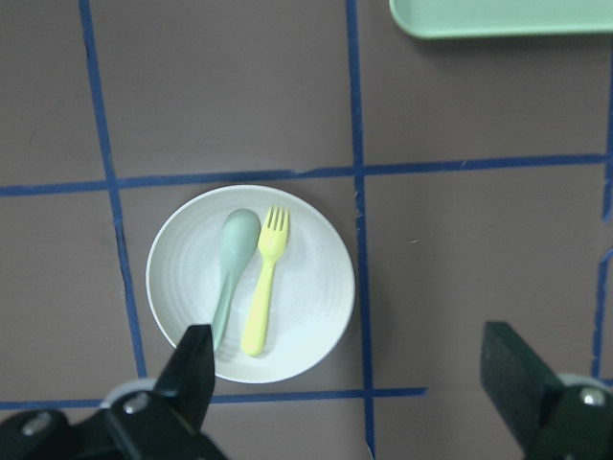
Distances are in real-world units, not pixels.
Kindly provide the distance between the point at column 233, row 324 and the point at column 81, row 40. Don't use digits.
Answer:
Thirty centimetres.
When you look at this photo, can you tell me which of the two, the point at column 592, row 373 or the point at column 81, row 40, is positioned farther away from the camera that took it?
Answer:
The point at column 592, row 373.
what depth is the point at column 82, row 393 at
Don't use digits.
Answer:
Forty-eight centimetres.
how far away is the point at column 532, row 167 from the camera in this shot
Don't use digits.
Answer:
Forty-two centimetres.
